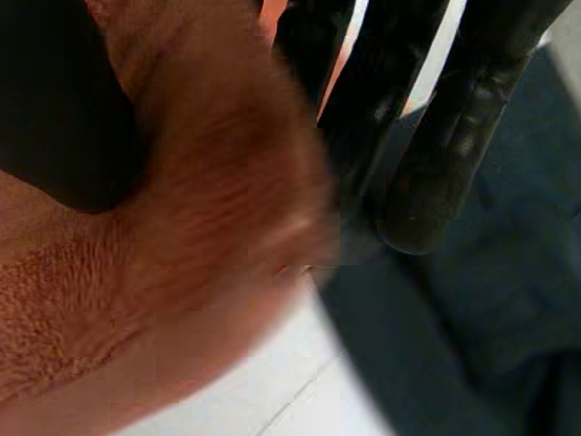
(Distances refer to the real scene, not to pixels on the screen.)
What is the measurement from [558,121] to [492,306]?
16.5 cm

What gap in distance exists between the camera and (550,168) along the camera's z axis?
0.334m

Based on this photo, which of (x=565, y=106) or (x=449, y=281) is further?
(x=565, y=106)

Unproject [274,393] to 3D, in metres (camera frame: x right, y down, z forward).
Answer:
(-0.007, 0.075, 0.238)

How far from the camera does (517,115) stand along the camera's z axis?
32.7 centimetres

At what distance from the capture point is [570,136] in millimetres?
362

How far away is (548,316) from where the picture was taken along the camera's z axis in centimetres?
24.7

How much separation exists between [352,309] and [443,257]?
46 mm

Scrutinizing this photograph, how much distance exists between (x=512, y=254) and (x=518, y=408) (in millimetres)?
71

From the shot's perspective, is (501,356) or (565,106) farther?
(565,106)

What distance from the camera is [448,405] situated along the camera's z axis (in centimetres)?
25.6

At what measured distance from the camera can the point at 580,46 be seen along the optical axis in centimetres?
60.9

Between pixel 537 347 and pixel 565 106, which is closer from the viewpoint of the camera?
pixel 537 347

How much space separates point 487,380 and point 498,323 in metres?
0.028

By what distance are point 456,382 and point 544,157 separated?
150 millimetres

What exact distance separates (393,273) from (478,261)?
0.035m

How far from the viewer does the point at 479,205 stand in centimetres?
25.1

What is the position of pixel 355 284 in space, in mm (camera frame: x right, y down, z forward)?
(29, 30, 257)

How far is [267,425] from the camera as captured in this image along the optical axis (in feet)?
0.761

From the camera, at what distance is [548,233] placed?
25.0 centimetres

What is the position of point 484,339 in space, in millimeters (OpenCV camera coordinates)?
(83, 53, 250)
